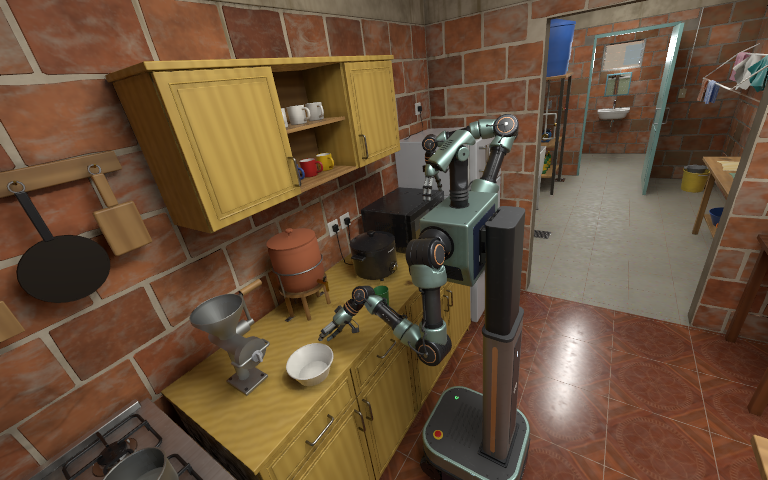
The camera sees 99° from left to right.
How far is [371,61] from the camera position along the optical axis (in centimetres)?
160.1

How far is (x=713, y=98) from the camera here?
11.924ft

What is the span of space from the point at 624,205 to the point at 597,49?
11.725ft

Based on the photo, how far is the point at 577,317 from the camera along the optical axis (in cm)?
256.9

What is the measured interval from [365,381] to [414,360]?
463 millimetres

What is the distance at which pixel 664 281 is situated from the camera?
2828 millimetres

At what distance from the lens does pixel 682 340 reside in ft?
7.368

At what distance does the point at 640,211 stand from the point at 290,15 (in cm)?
450.9

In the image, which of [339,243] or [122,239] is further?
[339,243]

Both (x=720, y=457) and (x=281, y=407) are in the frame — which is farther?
(x=720, y=457)

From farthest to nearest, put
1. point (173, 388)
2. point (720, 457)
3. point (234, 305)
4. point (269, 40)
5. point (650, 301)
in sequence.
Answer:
point (650, 301) > point (720, 457) > point (269, 40) > point (173, 388) > point (234, 305)

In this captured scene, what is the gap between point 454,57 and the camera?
244.9 centimetres

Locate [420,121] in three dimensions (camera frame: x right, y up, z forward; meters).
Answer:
(0.293, 0.950, 2.629)

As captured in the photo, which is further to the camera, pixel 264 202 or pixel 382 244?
pixel 382 244

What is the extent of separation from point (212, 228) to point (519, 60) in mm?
2225

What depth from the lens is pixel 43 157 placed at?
0.916 m

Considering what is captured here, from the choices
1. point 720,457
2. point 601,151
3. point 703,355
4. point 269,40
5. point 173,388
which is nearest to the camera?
point 173,388

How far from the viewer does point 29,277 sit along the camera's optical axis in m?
0.876

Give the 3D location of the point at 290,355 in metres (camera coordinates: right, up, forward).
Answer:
(-0.384, -0.474, 1.346)

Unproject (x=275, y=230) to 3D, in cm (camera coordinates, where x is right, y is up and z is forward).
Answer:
(-53.2, 4.7, 160.7)

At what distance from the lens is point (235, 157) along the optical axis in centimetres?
108.7

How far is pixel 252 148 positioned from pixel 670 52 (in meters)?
5.317

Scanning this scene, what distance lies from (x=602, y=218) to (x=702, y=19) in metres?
2.821
